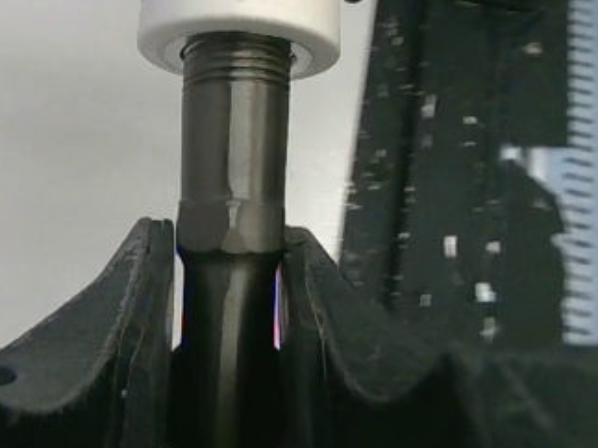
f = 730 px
> i need the depth for the surface at (78, 43)
(A) 31cm
(B) 46cm
(C) 102cm
(D) 68cm
B
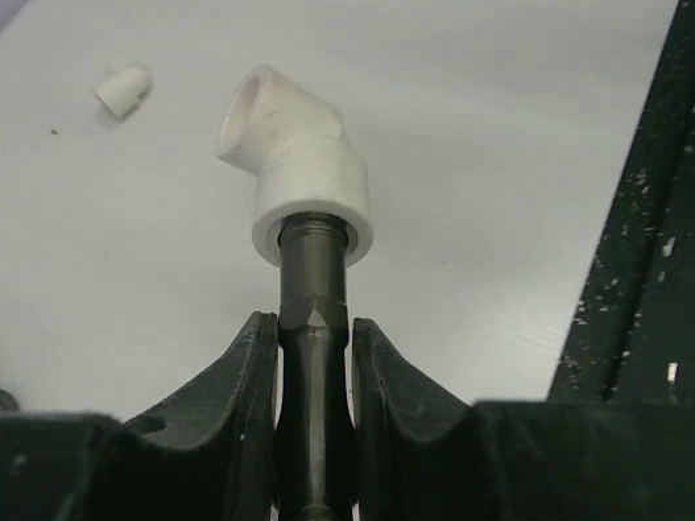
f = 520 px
> i need the depth for the surface at (462, 329)
(A) 147cm
(B) 75cm
(C) 20cm
(D) 38cm
D
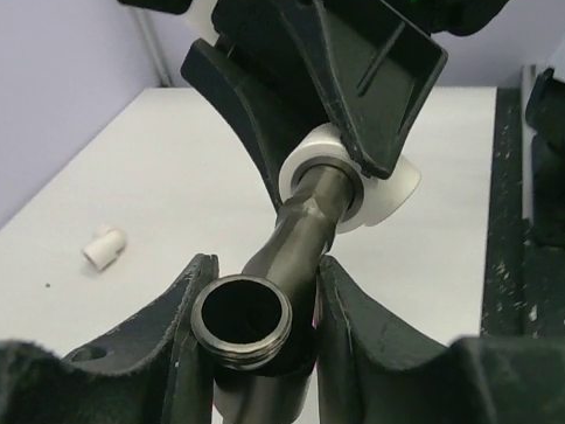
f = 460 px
> i need the depth for the surface at (350, 164)
(A) 8cm
(B) 2cm
(C) 4cm
(D) 16cm
D
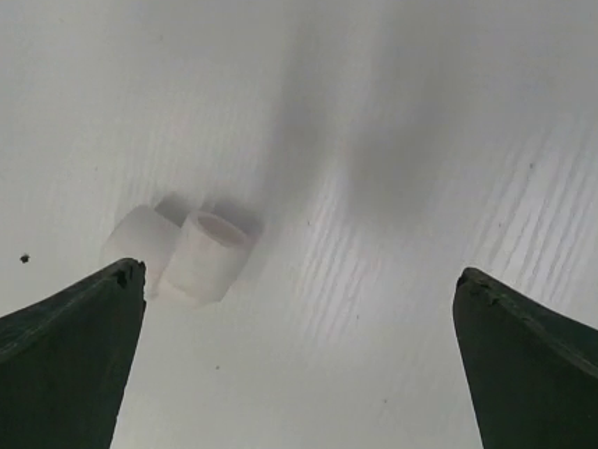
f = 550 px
> i need the depth for the surface at (363, 60)
(A) 24cm
(B) 39cm
A
